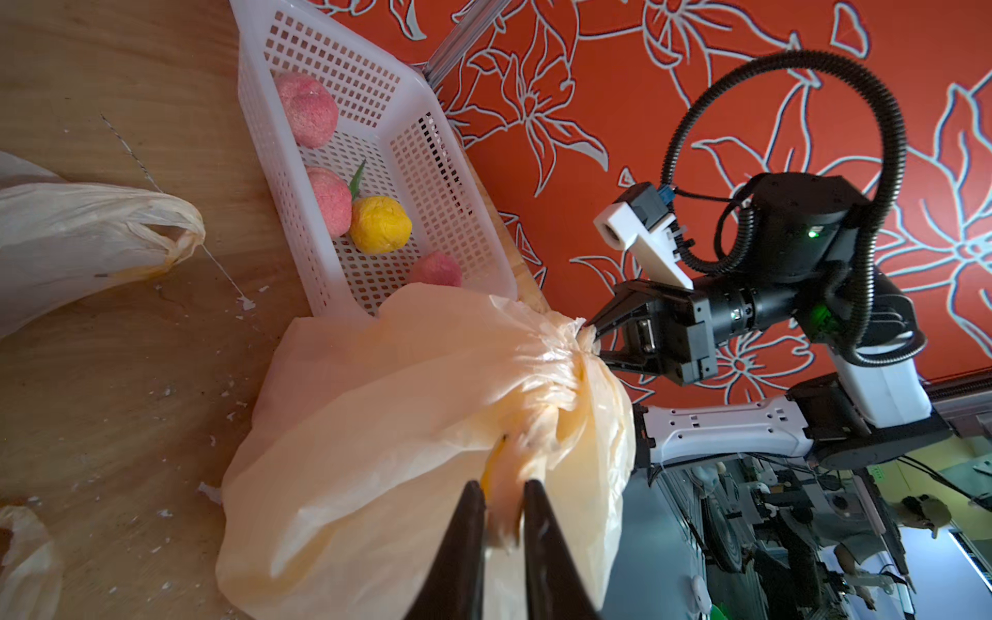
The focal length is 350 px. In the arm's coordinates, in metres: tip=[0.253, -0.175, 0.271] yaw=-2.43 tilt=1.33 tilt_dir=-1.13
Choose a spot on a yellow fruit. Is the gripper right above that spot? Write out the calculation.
Yellow fruit: at (380, 222)
Spot straight below the gripper: (502, 496)
Error right in the image ≈ 0.000 m
Error up in the image ≈ 0.291 m
Image right, in the arm's axes = (cos(yaw), sin(yaw)) = (cos(-2.43), sin(-2.43)) = (-0.757, -0.653)
Image up, in the arm's axes = (-sin(yaw), cos(yaw)) = (0.653, -0.757)
Move = error right × image right + error up × image up = 0.000 × (-0.757, -0.653) + 0.291 × (0.653, -0.757) = (0.190, -0.220) m
Goal = tip + move = (0.253, -0.175) + (0.190, -0.220) = (0.443, -0.395) m
Distance to move = √(0.190² + (-0.220)²) = 0.291 m
Lined up (within 0.02 m)? 0.291 ≥ 0.02, so no
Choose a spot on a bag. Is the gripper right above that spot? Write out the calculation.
Bag: at (88, 237)
Spot straight below the gripper: (502, 496)
Error right in the image ≈ -0.154 m
Error up in the image ≈ 0.147 m
Image right, in the arm's axes = (cos(yaw), sin(yaw)) = (cos(-2.43), sin(-2.43)) = (-0.757, -0.653)
Image up, in the arm's axes = (-sin(yaw), cos(yaw)) = (0.653, -0.757)
Move = error right × image right + error up × image up = -0.154 × (-0.757, -0.653) + 0.147 × (0.653, -0.757) = (0.213, -0.011) m
Goal = tip + move = (0.253, -0.175) + (0.213, -0.011) = (0.466, -0.186) m
Distance to move = √(0.213² + (-0.011)²) = 0.213 m
Lined up (within 0.02 m)? 0.213 ≥ 0.02, so no
